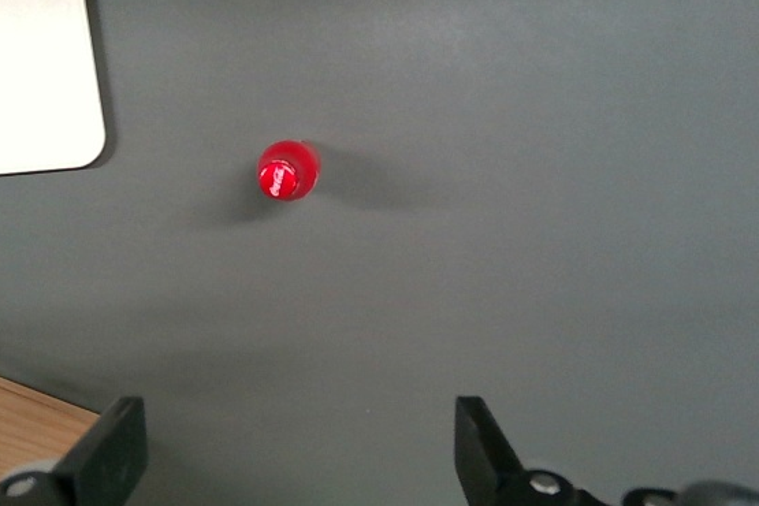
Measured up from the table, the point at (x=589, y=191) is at 0.00 m.
